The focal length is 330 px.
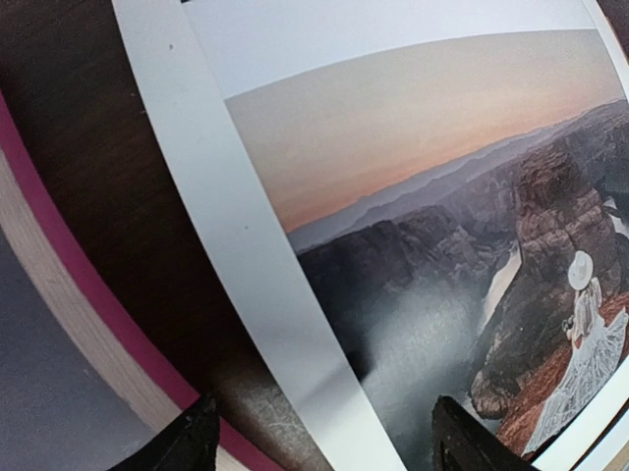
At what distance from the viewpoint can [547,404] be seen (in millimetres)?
143

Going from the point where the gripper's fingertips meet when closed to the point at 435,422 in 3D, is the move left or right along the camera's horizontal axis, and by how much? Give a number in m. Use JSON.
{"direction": "right", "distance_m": 0.034}

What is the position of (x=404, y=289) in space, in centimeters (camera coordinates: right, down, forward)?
(3.0, 1.6, 11.9)

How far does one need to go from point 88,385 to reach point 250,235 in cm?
8.9

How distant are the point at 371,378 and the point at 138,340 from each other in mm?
87

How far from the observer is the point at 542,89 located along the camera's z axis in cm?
13.1

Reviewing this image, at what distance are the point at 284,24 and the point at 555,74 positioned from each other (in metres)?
0.146

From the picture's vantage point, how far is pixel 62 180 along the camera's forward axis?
0.095m

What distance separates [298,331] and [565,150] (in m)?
0.158

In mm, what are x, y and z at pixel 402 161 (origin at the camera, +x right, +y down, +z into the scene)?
(29, -31, 116)

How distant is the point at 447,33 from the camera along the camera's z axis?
0.119 m

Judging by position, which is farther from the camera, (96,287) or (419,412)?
(419,412)

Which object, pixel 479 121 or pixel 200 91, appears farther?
pixel 479 121

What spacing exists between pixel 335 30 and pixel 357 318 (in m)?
0.109

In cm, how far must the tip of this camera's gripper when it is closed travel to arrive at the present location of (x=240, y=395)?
3.6

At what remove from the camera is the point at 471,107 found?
0.122 m

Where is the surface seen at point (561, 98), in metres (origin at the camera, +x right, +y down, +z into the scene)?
(0.129, -0.080, 0.134)

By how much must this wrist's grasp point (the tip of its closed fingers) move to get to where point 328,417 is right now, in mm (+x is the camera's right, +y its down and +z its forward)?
(1, 13, 23)

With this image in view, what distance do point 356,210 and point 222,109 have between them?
58 mm

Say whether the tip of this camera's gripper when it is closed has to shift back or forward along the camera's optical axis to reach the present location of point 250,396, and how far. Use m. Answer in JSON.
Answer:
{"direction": "forward", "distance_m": 0.019}

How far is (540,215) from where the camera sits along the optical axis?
5.19 inches

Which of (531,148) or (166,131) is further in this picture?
(531,148)

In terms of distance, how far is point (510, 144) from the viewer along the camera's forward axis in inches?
4.98

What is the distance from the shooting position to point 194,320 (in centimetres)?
10.7

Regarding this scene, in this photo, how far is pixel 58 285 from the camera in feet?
0.266
